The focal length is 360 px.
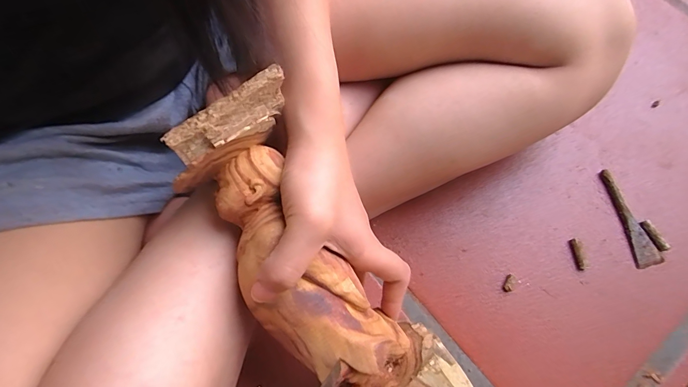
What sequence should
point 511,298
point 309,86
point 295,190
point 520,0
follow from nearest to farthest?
1. point 295,190
2. point 309,86
3. point 520,0
4. point 511,298

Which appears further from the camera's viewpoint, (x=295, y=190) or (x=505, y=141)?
(x=505, y=141)

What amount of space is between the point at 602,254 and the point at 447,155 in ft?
0.68

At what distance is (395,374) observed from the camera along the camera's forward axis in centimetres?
21.8

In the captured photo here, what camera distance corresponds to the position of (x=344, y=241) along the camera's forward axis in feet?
0.71

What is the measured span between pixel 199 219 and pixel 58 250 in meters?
0.08

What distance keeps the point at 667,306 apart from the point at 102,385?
450 millimetres

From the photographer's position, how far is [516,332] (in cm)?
32.5

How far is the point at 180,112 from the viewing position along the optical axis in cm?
28.9

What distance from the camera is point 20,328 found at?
18.7cm

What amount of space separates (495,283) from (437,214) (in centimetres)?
8.3

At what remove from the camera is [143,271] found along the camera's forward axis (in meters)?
0.22

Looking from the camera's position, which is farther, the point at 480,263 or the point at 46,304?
the point at 480,263

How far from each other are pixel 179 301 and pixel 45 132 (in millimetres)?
143

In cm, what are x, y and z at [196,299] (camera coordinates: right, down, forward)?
(-8.7, 6.3, 21.2)

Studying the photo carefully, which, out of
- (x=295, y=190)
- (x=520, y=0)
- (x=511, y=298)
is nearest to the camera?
(x=295, y=190)

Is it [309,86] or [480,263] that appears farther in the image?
[480,263]

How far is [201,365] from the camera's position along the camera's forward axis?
0.658 ft

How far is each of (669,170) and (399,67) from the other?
328 mm

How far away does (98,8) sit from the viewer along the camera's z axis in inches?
8.85

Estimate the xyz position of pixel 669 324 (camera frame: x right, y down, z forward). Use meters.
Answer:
(0.301, 0.121, 0.331)

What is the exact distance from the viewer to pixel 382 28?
27.0 cm

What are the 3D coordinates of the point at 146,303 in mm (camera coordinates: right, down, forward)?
(-110, 61, 199)
